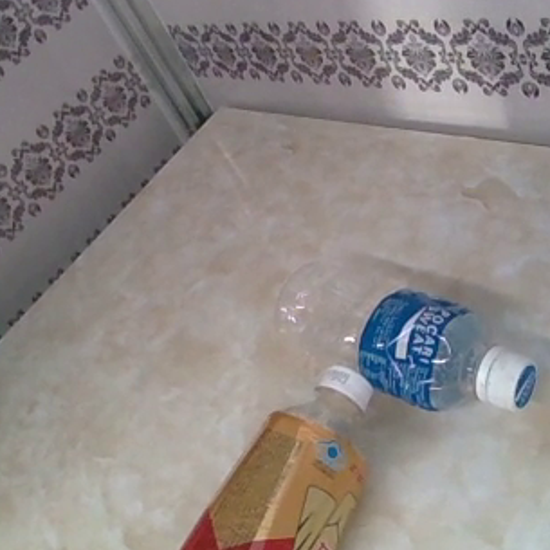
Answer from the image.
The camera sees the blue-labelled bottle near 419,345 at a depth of 15.5 inches.
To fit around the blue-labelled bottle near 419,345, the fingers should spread 2.4 inches.
